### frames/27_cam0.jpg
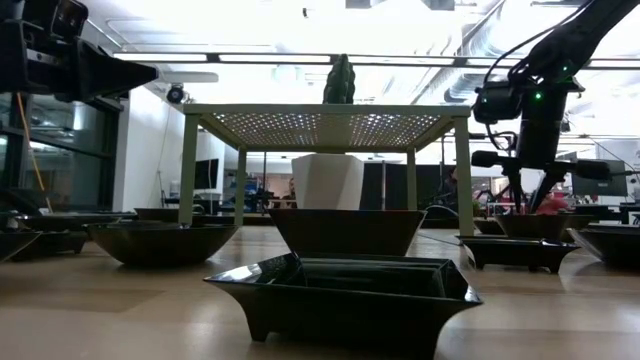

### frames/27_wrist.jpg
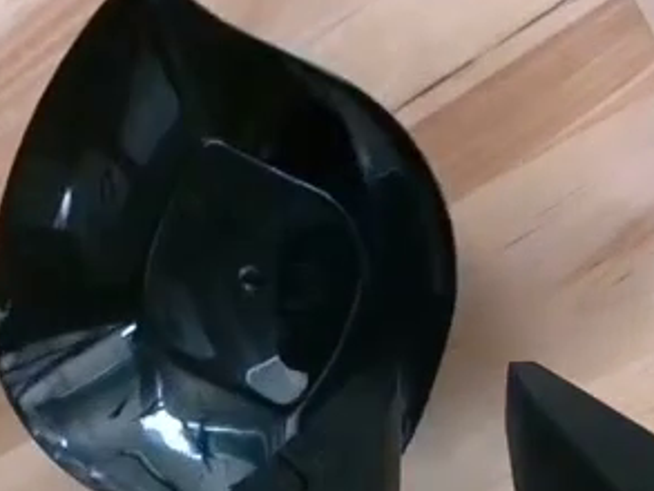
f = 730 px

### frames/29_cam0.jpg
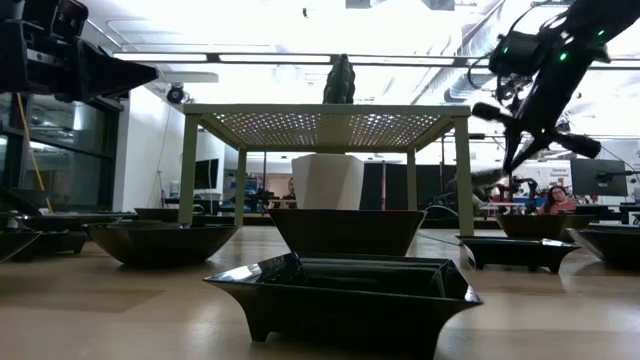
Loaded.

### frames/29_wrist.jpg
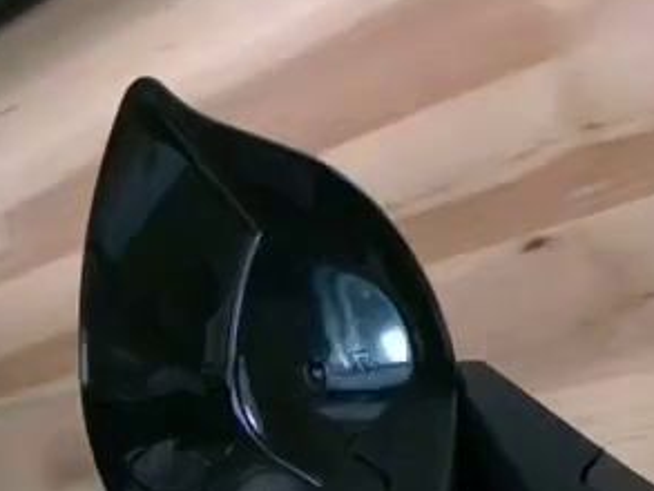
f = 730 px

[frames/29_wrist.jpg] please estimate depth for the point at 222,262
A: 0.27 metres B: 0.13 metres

B: 0.13 metres

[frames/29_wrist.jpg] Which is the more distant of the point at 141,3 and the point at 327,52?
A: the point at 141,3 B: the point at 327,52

A: the point at 141,3

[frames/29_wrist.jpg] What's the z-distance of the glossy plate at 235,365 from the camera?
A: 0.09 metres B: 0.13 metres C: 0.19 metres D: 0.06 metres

B: 0.13 metres

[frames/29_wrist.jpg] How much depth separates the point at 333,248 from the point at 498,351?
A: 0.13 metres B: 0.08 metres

B: 0.08 metres

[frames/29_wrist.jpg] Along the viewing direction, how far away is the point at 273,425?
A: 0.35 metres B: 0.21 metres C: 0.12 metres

C: 0.12 metres

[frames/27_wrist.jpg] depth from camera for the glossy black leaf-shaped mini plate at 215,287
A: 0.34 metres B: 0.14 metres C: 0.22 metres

B: 0.14 metres

